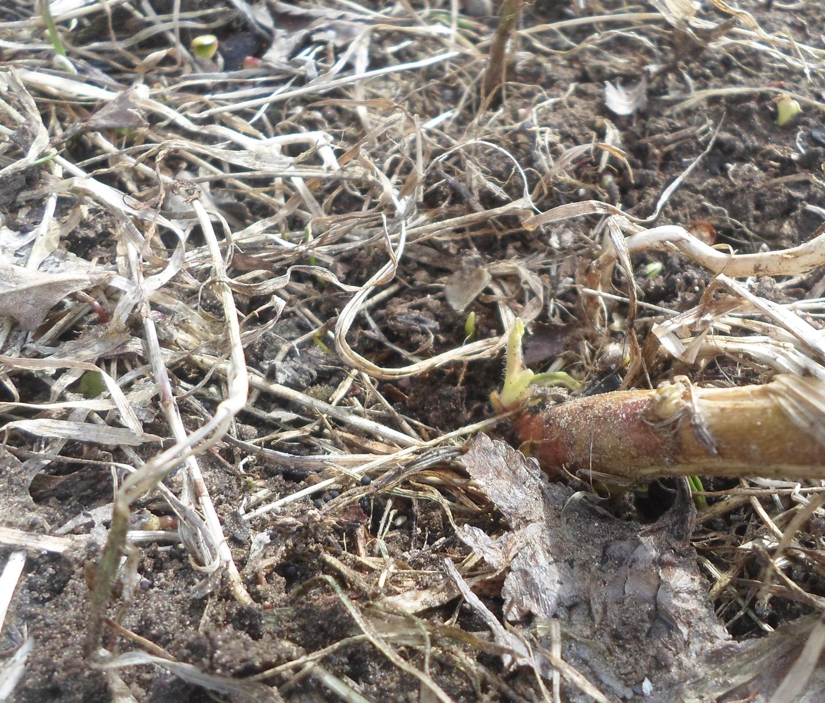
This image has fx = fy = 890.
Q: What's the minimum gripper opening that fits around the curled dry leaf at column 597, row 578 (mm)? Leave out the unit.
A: 35
